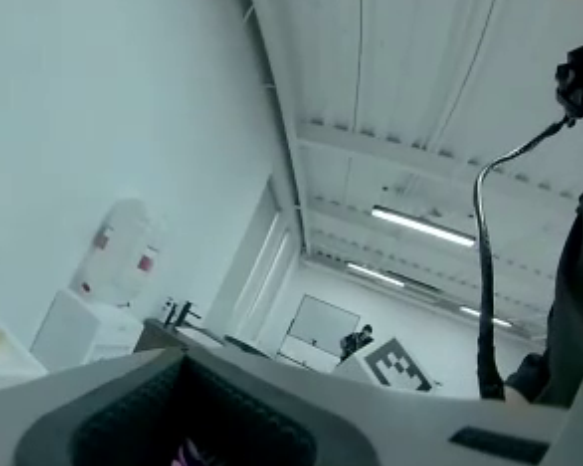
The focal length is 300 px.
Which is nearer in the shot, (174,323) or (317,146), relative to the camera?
(174,323)

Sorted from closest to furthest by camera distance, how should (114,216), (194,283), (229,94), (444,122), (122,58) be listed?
(122,58), (114,216), (229,94), (194,283), (444,122)

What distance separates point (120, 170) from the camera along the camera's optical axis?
111.9 centimetres

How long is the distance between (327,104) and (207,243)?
1805 millimetres

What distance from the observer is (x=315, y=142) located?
10.617 ft

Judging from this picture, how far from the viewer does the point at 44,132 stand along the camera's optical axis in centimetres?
70.3

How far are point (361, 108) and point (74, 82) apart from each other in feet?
8.436

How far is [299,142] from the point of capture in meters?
3.263

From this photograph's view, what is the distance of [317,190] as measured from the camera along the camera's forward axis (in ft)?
15.413

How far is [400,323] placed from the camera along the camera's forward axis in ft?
19.673

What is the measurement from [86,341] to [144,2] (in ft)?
4.588

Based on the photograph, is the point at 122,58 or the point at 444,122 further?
the point at 444,122

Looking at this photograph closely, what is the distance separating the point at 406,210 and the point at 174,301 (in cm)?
322.3

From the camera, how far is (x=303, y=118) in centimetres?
325.2

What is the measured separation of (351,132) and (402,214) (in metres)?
1.261

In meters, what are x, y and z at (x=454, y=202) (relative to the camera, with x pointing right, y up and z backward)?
(1.965, 0.332, -3.660)

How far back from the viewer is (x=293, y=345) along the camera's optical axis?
5207 millimetres

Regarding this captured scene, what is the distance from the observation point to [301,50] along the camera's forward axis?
7.535 ft

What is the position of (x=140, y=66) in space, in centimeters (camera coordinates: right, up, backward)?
(-59.7, 71.3, -103.5)

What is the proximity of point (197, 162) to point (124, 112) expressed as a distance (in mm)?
721

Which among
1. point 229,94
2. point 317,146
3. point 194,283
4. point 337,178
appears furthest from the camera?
point 337,178

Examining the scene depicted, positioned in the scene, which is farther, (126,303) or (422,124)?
(422,124)

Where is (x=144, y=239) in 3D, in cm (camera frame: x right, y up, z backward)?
(-59.5, -3.7, -113.1)
